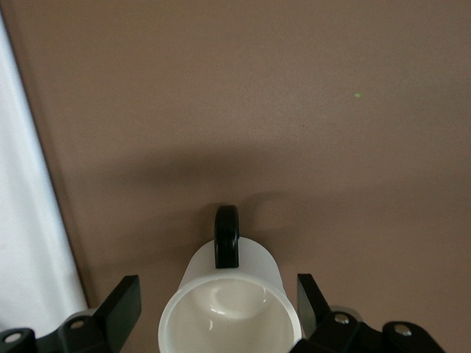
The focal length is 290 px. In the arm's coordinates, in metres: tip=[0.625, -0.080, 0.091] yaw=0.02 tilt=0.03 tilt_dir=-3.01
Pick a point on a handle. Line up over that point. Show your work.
Handle: pixel (226, 222)
Spot straight below the gripper: (222, 259)
Offset right in the image ≈ 0.003 m
Offset up in the image ≈ 0.024 m
Image right, in the arm's axes = (cos(yaw), sin(yaw)) = (cos(0.02), sin(0.02)) = (1.000, 0.020)
Image up, in the arm's axes = (-sin(yaw), cos(yaw)) = (-0.020, 1.000)
Move = offset right × image right + offset up × image up = 0.003 × (1.000, 0.020) + 0.024 × (-0.020, 1.000) = (0.003, 0.024) m
Target = tip + move = (0.625, -0.080) + (0.003, 0.024) = (0.628, -0.056) m
Distance to move = √(0.003² + 0.024²) = 0.024 m
Lined up to begin with (within 0.02 m)? 0.024 ≥ 0.02, so no
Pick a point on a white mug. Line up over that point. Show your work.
White mug: pixel (228, 310)
Spot straight below the gripper: (222, 259)
Offset right in the image ≈ -0.001 m
Offset up in the image ≈ -0.081 m
Image right, in the arm's axes = (cos(yaw), sin(yaw)) = (cos(0.02), sin(0.02)) = (1.000, 0.020)
Image up, in the arm's axes = (-sin(yaw), cos(yaw)) = (-0.020, 1.000)
Move = offset right × image right + offset up × image up = -0.001 × (1.000, 0.020) + (-0.081) × (-0.020, 1.000) = (0.001, -0.081) m
Target = tip + move = (0.625, -0.080) + (0.001, -0.081) = (0.626, -0.161) m
Distance to move = √(0.001² + (-0.081)²) = 0.081 m
Lined up to begin with (within 0.02 m)? 0.081 ≥ 0.02, so no
